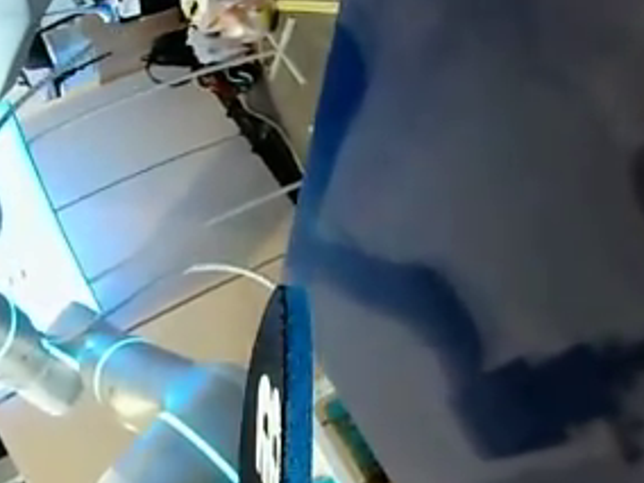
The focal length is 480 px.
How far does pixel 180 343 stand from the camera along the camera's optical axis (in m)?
2.054

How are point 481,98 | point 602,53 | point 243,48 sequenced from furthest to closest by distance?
point 243,48
point 481,98
point 602,53

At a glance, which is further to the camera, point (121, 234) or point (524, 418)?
point (121, 234)

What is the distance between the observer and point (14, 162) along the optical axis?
1.593 meters

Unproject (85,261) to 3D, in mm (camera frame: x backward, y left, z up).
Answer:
(-2155, 1152, -54)

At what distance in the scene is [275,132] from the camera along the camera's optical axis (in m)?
2.608

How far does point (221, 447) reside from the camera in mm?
343

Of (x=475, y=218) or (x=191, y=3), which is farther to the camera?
(x=191, y=3)

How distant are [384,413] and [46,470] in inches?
68.55

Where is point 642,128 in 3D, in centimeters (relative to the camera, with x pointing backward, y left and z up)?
(-25.0, -20.0, 8.5)

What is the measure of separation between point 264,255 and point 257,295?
0.242m

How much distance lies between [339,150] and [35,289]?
1584 millimetres

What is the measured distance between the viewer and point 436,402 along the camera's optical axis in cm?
61.4

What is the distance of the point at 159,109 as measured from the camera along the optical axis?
266.7 cm

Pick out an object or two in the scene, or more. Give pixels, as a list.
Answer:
- insole (280, 416)

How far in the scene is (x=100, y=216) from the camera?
90.17 inches

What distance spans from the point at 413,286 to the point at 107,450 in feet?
6.018

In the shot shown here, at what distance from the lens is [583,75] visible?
27.5 cm
